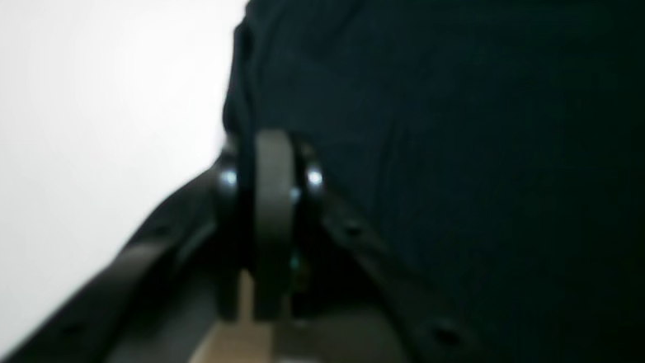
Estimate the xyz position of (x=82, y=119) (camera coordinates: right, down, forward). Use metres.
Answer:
(-0.086, -0.023, 0.151)

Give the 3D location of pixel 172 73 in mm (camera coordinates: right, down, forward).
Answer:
(-57, -41, 163)

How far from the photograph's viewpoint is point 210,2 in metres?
0.180

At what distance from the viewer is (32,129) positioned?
14.8 cm

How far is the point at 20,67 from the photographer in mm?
159

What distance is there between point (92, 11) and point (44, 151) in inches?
2.60

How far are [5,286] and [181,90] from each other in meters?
0.088

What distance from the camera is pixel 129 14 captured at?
0.174 meters

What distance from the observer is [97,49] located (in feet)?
0.542

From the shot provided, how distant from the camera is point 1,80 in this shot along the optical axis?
156 mm

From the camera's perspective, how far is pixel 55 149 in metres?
0.145

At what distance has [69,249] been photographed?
0.131 metres

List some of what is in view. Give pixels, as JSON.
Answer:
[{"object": "fabric", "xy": [504, 95]}]
